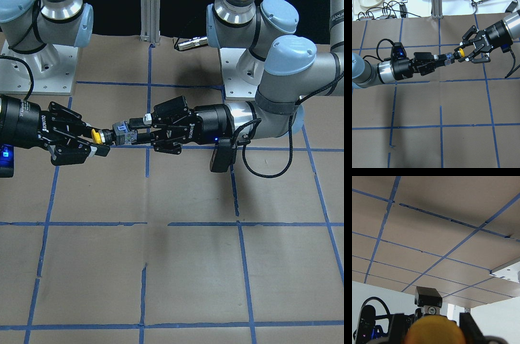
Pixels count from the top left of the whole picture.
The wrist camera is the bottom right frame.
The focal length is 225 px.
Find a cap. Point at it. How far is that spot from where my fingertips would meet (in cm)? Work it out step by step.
Where the fingertips would meet: at (431, 326), depth ≈ 16.0 cm
Cap: at (435, 339), depth ≈ 13.1 cm
Forward = object depth - fingertip depth = 13.1 - 16.0 = -2.9 cm
Right of the fingertips ≈ 0.0 cm
Down from the fingertips ≈ -0.2 cm
Distance = sqrt(forward^2 + right^2 + down^2) = sqrt((-2.9)^2 + 0.0^2 + (-0.2)^2) = 2.9 cm
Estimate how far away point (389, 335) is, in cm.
12.9
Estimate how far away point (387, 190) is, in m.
0.510
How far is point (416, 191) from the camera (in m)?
0.496
